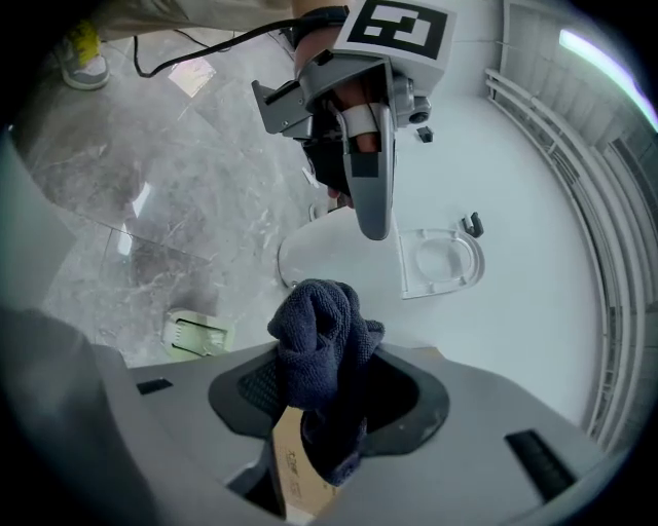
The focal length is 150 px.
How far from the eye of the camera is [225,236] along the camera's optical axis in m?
0.374

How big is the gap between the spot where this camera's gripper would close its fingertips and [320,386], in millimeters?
43

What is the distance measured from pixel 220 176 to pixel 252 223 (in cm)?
17.5

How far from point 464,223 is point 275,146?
1.284 m

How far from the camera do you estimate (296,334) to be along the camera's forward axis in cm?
7.0

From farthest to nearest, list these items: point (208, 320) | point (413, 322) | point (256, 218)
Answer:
1. point (413, 322)
2. point (256, 218)
3. point (208, 320)

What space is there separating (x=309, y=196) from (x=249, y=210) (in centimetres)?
51.4

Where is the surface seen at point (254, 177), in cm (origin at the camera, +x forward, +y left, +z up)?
(48.5, 27.2, 31.1)

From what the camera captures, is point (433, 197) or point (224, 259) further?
point (433, 197)

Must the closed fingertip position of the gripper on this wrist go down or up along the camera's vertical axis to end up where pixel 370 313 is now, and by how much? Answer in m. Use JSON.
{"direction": "down", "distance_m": 0.299}

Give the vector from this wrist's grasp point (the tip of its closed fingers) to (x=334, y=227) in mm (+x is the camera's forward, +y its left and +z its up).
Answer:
(341, -20, 158)

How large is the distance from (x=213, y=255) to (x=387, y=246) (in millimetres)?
434

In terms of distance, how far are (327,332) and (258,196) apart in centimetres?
56.4

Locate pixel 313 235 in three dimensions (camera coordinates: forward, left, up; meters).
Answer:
(0.490, 0.054, 0.089)

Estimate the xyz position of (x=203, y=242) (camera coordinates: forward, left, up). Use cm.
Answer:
(31.1, 30.5, 4.9)

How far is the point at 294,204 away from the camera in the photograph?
2.368 ft

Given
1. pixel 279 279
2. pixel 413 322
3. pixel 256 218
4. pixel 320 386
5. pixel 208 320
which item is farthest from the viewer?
pixel 413 322

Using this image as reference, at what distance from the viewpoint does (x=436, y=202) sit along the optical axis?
1.030m

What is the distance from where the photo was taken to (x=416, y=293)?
0.700 m

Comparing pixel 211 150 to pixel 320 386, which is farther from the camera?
pixel 211 150

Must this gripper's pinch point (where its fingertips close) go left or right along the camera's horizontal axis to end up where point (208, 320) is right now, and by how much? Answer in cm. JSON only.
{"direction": "left", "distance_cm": 20.6}

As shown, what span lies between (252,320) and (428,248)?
87.2 centimetres

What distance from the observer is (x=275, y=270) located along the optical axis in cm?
54.7

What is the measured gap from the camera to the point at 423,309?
90.6 cm

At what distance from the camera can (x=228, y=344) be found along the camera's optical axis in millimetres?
234

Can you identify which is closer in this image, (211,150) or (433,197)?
(211,150)

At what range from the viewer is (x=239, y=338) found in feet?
1.205
